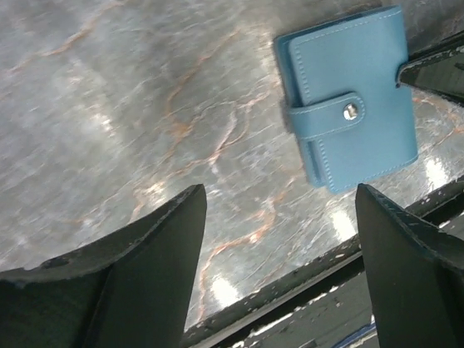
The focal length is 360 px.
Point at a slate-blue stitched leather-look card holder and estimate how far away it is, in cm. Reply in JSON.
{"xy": [342, 57], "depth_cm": 21.2}
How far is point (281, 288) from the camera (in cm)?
27.6
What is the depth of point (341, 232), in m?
0.274
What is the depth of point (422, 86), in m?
0.222
